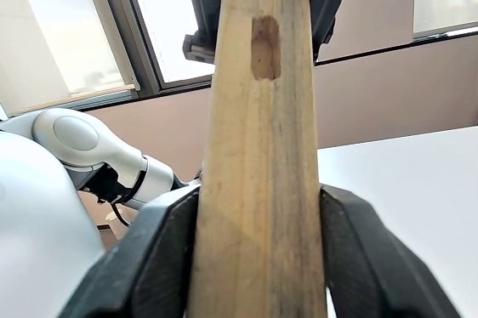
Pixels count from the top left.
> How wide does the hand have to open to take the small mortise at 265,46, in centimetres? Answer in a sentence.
The small mortise at 265,46 is roughly 1.2 cm across.
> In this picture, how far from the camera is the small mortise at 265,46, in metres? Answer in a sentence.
The distance between the lens and the small mortise at 265,46 is 0.111 m.
